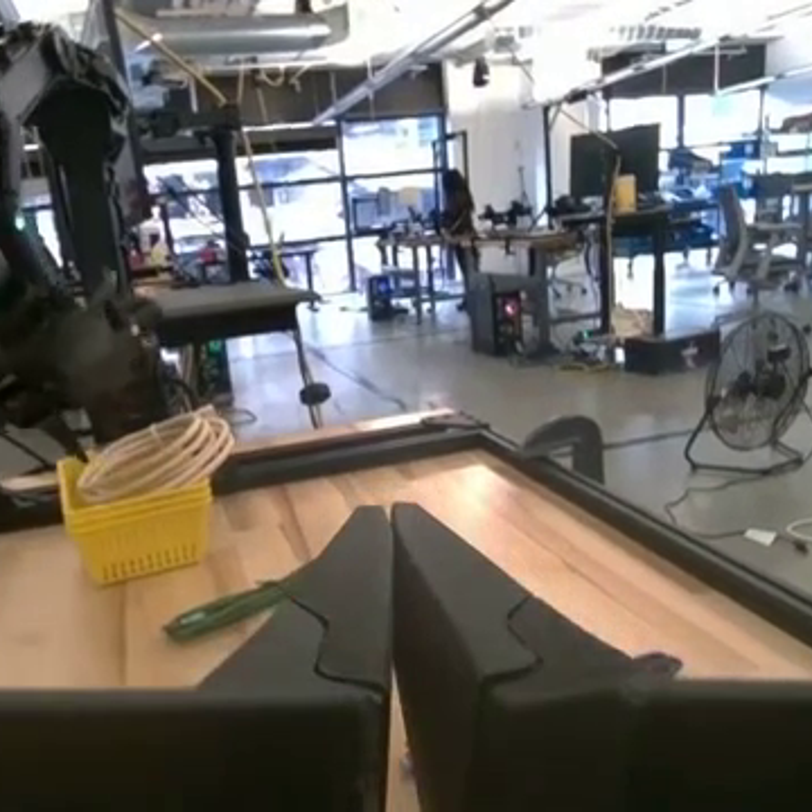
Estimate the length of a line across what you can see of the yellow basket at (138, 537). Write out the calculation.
True size: about 11.1 cm
Edge pixels: (64, 523), (208, 523)
Size in the image = 208 - 64 = 144 px
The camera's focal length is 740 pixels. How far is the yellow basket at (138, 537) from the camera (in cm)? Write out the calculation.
Depth = focal length * true size / size in the image = 740 * 11.1 / 144 = 57.0 cm
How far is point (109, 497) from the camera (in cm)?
58.1
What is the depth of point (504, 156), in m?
5.398
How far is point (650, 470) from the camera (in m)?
3.078
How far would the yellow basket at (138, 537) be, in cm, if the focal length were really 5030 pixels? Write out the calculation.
Depth = focal length * true size / size in the image = 5030 * 11.1 / 144 = 387.7 cm
